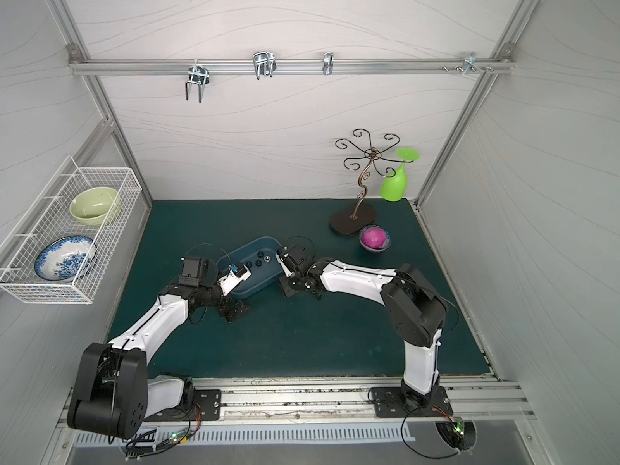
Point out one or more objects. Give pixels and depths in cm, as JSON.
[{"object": "white wire basket", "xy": [62, 249], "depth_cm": 65.0}, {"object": "metal hook", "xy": [265, 66], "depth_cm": 76.9}, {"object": "metal double hook", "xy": [198, 74], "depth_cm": 79.5}, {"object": "blue white patterned bowl", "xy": [64, 259], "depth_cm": 65.4}, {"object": "purple ball in bowl", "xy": [373, 238], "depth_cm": 102.3}, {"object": "metal hook", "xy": [469, 63], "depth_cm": 78.0}]
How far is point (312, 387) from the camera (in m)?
0.782
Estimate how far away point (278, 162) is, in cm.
115.2
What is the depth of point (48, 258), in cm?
63.1
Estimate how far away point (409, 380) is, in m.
0.647
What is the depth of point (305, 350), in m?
0.846
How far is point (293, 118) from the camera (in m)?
0.963
